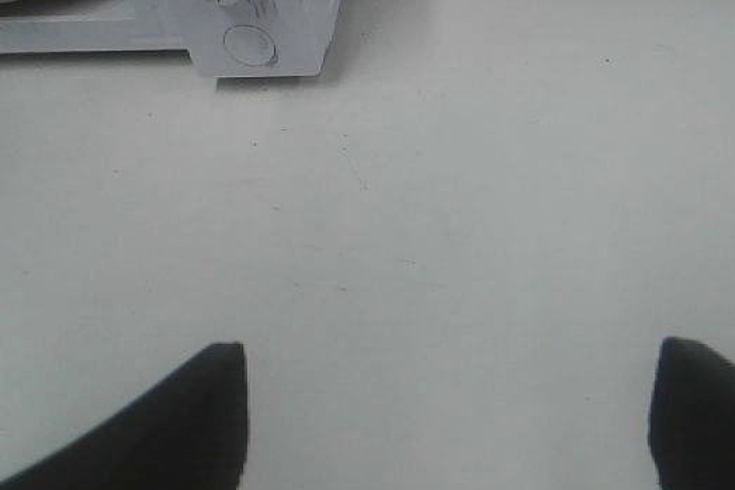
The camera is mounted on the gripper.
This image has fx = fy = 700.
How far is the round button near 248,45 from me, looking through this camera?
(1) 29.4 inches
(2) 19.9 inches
(2)
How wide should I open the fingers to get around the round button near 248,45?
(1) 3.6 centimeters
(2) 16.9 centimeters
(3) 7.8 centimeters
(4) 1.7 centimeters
(1)
